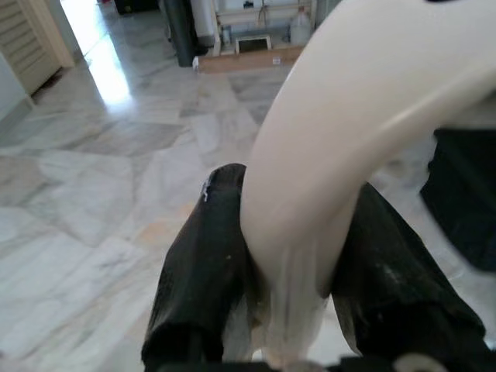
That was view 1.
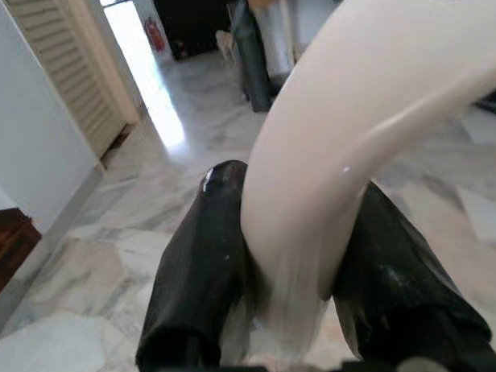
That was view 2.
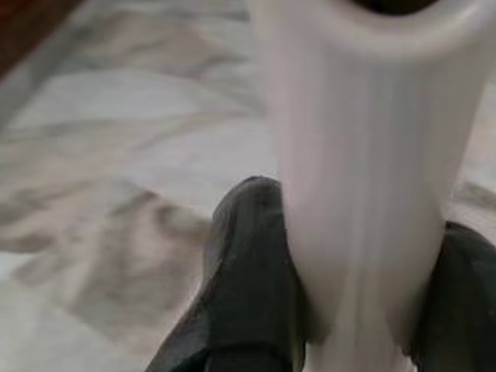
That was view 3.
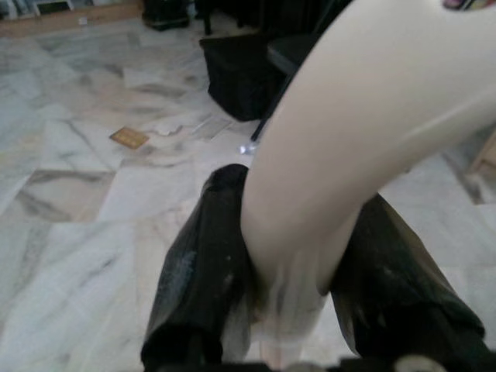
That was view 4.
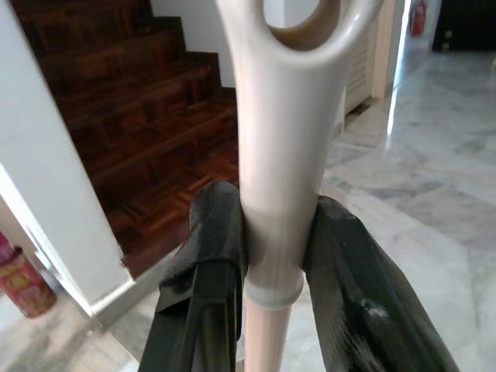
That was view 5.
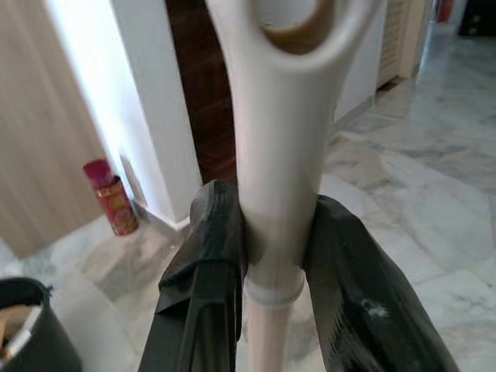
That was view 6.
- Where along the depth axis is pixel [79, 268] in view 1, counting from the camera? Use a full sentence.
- Pixel [79, 268] in view 1 sits 98.1 cm from the camera.
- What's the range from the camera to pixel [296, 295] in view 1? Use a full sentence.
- Relative to the camera, pixel [296, 295] in view 1 sits at a depth of 6.9 cm.
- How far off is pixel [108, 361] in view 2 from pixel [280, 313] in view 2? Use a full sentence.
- Taking depth into account, pixel [280, 313] in view 2 and pixel [108, 361] in view 2 are 103.5 cm apart.
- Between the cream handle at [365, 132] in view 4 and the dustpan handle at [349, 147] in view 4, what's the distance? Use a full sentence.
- The vector from the cream handle at [365, 132] in view 4 to the dustpan handle at [349, 147] in view 4 has a length of 0.5 cm.
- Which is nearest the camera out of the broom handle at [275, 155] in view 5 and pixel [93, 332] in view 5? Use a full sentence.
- Weighing the broom handle at [275, 155] in view 5 against pixel [93, 332] in view 5 for camera distance, the nearer is the broom handle at [275, 155] in view 5.
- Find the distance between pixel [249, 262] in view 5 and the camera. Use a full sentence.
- Measured from the camera, pixel [249, 262] in view 5 is 9.2 cm away.
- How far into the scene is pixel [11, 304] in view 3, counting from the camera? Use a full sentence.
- The camera depth at pixel [11, 304] in view 3 is 106.4 cm.
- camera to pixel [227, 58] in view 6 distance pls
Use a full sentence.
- The distance from the camera to pixel [227, 58] in view 6 is 6.1 cm.
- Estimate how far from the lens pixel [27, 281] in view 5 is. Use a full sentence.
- The camera depth at pixel [27, 281] in view 5 is 96.9 cm.
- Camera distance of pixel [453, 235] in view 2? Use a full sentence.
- As far as I can tell, pixel [453, 235] in view 2 is 95.4 cm from the camera.
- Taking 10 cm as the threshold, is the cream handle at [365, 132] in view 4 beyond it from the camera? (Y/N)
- N
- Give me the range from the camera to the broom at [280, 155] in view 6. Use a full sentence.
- The distance between the lens and the broom at [280, 155] in view 6 is 6.7 cm.
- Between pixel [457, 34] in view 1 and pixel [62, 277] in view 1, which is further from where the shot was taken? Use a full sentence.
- Of pixel [62, 277] in view 1 and pixel [457, 34] in view 1, the one sitting further away is pixel [62, 277] in view 1.
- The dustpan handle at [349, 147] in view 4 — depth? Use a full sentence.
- The dustpan handle at [349, 147] in view 4 is at a depth of 6.9 cm.
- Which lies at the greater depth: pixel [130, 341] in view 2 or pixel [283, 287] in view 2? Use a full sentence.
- Between pixel [130, 341] in view 2 and pixel [283, 287] in view 2, the object deeper in the scene is pixel [130, 341] in view 2.
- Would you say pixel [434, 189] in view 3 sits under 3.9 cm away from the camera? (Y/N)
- N
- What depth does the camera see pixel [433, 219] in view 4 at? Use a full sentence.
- Pixel [433, 219] in view 4 is at a depth of 100.0 cm.
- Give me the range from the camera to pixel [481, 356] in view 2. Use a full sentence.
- Pixel [481, 356] in view 2 lies at roughly 6.9 cm from the camera.
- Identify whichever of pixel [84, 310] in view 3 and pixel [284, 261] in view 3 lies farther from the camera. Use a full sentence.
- Seen from the camera, of pixel [84, 310] in view 3 and pixel [284, 261] in view 3 the further one is pixel [84, 310] in view 3.
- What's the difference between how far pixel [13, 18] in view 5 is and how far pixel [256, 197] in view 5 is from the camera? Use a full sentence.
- The range offset of pixel [13, 18] in view 5 beyond pixel [256, 197] in view 5 is 52.6 cm.
